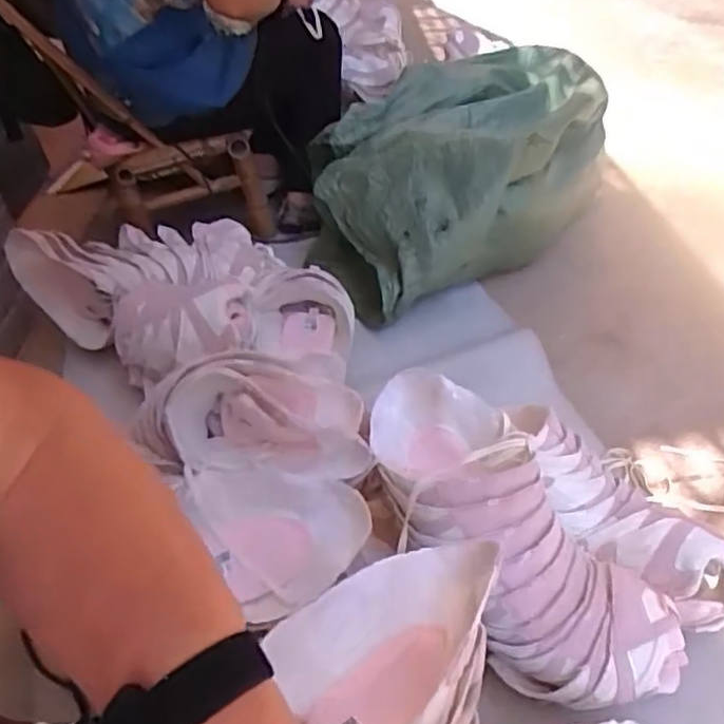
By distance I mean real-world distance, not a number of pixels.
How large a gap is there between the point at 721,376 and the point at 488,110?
64.7 centimetres

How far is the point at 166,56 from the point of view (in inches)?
51.11

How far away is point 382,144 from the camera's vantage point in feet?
4.346

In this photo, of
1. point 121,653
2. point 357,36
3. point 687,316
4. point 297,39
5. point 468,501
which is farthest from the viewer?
point 357,36

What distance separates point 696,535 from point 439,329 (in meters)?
0.639

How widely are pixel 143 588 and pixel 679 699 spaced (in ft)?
2.171

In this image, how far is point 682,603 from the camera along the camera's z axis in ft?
2.308

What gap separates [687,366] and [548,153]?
1.412 feet

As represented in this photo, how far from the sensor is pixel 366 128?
1393 millimetres

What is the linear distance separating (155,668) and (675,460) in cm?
87.5

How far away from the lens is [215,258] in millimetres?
1286

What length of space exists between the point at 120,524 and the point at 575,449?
1.967 feet

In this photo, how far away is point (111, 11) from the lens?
1.224 m

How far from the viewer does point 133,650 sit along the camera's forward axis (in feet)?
0.890

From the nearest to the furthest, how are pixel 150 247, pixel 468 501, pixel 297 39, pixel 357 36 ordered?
1. pixel 468 501
2. pixel 150 247
3. pixel 297 39
4. pixel 357 36

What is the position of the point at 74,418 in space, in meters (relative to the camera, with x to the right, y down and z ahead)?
(-0.112, 0.022, 0.295)

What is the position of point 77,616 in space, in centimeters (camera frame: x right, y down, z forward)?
(-10.4, 9.5, 27.6)

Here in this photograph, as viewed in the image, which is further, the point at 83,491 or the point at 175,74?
the point at 175,74

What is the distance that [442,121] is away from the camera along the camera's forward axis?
1.330 meters

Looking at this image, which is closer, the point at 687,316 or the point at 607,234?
the point at 687,316

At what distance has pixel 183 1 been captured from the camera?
4.104 feet

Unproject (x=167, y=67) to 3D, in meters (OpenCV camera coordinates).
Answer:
(-0.344, -0.536, 1.319)

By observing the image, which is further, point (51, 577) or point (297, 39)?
point (297, 39)
